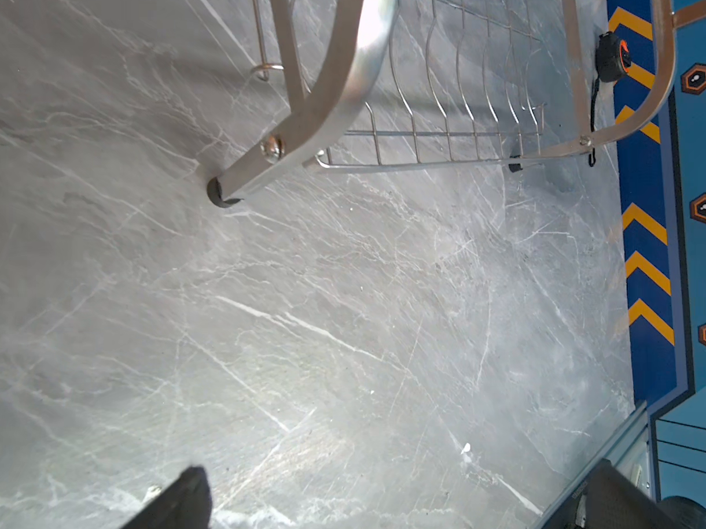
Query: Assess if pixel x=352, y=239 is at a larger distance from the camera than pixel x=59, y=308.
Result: Yep
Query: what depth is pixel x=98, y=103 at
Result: 0.193 m
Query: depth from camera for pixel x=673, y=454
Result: 0.629 m
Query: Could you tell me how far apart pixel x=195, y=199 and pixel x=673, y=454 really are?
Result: 0.854 m
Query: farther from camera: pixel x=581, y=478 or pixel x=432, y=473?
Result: Pixel x=581, y=478
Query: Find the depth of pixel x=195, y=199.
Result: 0.216 m
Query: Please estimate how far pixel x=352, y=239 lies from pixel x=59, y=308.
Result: 0.157 m
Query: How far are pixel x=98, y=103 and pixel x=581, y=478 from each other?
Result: 0.605 m
